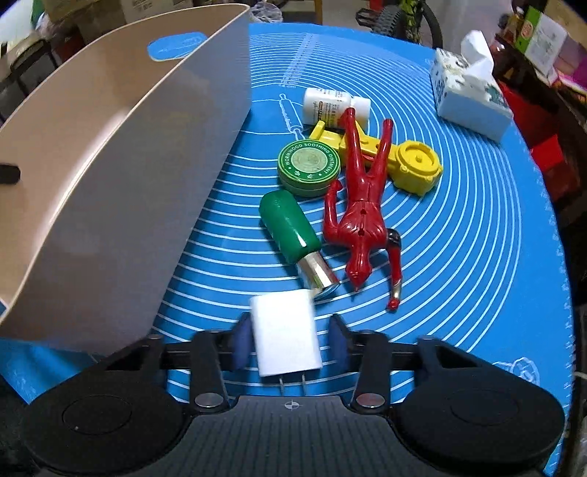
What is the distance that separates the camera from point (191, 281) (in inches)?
7.23

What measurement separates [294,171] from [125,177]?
12.9 centimetres

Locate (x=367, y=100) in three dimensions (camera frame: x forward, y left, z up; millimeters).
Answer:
(218, -69, 146)

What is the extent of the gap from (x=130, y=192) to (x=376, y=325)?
16.0 cm

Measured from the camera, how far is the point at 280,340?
0.125 m

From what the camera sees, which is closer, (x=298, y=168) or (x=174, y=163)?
(x=174, y=163)

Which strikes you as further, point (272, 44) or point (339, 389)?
point (272, 44)

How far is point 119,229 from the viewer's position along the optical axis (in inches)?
4.09

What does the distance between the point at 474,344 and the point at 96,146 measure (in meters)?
0.423

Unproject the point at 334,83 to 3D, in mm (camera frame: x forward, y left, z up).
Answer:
(289, -52, 217)

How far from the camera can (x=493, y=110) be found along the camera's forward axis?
21.6cm

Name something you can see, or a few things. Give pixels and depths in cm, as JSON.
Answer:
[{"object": "white bottle", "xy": [332, 104], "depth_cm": 21.7}, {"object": "tissue pack", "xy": [468, 98], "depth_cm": 22.1}, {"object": "green bottle", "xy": [289, 229], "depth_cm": 17.5}, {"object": "white charger plug", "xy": [284, 336], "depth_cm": 12.6}, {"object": "yellow toy", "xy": [414, 165], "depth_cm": 19.7}, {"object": "green tin", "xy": [309, 167], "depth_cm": 20.1}]

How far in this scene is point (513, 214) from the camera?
0.680ft

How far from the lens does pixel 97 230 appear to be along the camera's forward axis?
0.089 meters

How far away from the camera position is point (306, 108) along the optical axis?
0.225 metres

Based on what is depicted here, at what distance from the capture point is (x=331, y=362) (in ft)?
0.522

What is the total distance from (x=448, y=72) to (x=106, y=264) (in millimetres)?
375

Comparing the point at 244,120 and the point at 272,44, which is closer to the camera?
the point at 244,120
